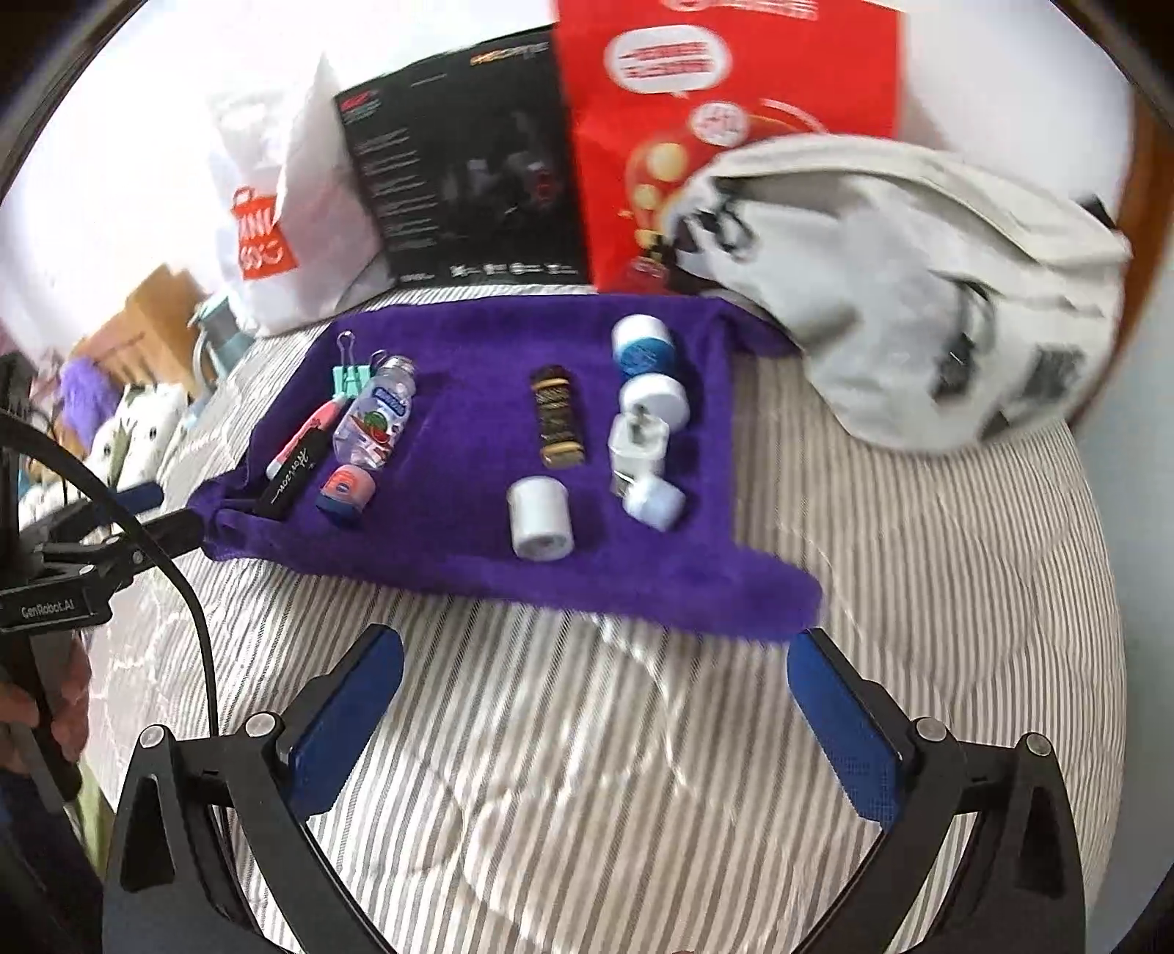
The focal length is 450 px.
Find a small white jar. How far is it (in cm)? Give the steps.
Location: (541, 518)
Edges: (509, 522), (570, 515)
Apparent span = sqrt((570 - 509)^2 + (522 - 515)^2) = 61 px
Actual span: about 2.9 cm
Depth = focal length * actual span / apparent span = 450 * 2.9 / 61 = 21.4 cm
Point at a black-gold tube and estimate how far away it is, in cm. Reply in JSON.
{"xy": [558, 426], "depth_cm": 26.4}
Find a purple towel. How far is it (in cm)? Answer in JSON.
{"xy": [478, 353], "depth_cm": 32.5}
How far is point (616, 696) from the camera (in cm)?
19.3
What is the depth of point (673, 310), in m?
0.284
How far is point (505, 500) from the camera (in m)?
0.251
